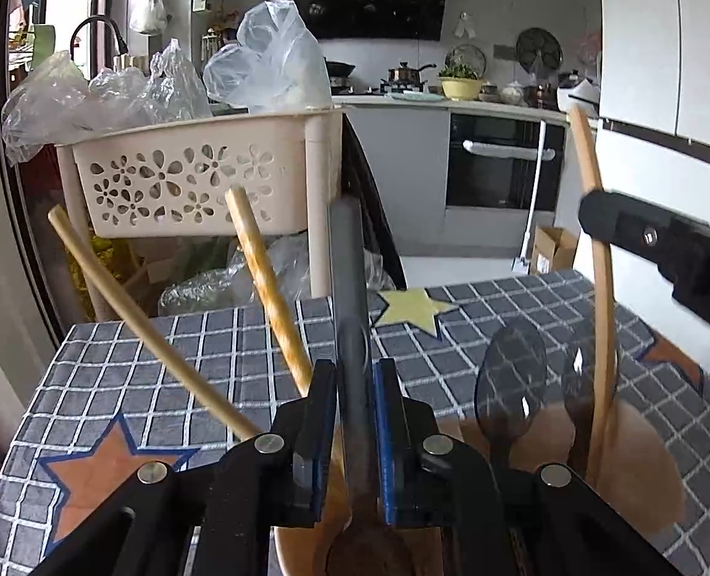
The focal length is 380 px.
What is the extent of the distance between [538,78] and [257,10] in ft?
6.940

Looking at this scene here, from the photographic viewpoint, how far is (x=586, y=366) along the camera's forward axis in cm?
14.5

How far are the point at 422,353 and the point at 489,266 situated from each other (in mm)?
1526

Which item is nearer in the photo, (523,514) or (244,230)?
(523,514)

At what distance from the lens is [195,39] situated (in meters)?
1.535

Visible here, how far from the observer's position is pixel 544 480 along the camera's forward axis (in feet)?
0.222

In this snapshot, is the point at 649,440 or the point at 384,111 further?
the point at 384,111

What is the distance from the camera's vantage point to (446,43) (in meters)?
1.806

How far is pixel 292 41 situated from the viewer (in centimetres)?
39.1

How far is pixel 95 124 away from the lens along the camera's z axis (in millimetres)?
359

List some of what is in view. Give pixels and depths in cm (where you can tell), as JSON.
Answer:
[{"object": "brown cup", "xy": [636, 467], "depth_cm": 12.0}, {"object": "grey-handled spoon", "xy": [350, 308], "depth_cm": 12.9}, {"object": "beige floral basket rack", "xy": [193, 178], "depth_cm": 41.2}, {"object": "dark plastic spoon", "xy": [510, 375]}]

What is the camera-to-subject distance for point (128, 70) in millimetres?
517

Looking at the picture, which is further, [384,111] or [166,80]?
[384,111]

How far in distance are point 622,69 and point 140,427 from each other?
58.77 inches

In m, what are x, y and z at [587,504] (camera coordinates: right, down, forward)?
(0.047, 0.045, 0.058)

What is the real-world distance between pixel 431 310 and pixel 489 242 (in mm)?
1515

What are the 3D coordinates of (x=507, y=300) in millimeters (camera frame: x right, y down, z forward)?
(204, 17, 484)

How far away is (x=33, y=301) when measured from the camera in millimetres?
451
